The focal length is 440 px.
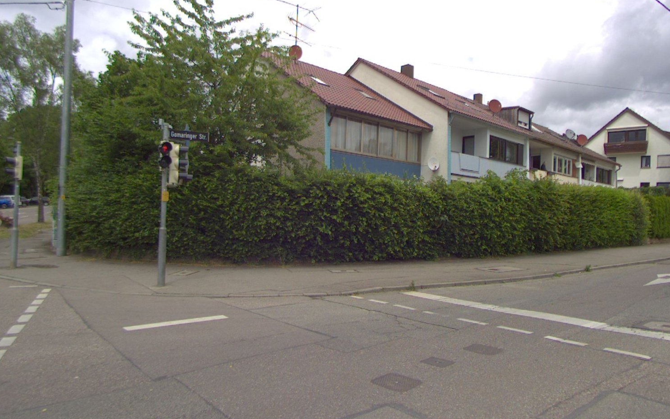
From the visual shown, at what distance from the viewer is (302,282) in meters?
10.0

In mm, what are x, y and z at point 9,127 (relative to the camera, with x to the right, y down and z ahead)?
(-22366, -5396, 29845)

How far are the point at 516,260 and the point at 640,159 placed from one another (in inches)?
1711

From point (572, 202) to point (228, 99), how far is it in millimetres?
14585

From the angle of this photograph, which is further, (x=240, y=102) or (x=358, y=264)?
(x=240, y=102)

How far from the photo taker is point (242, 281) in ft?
32.7

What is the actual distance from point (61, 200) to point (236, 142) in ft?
22.8

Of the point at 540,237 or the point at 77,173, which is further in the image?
the point at 540,237

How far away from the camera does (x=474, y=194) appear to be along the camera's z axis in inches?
608

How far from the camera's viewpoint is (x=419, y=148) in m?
23.5

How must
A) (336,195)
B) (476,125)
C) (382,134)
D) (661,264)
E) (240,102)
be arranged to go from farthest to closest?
1. (476,125)
2. (382,134)
3. (661,264)
4. (240,102)
5. (336,195)

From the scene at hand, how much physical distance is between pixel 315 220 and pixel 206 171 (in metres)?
3.49

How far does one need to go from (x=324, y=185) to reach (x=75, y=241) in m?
9.23

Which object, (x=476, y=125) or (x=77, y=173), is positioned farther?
(x=476, y=125)

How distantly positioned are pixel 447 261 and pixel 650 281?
5225 millimetres

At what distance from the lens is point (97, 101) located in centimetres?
1538

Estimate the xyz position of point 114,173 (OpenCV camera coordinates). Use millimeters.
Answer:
(-6776, -1064, 13465)

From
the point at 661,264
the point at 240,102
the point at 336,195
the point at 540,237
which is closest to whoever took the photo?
the point at 336,195

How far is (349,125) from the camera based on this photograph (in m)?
20.2

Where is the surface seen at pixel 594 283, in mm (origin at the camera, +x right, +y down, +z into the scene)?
(6094, 1662, 10583)

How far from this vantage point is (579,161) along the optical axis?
38108 mm

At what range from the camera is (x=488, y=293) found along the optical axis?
30.1 ft

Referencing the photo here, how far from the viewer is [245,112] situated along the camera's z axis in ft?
44.1
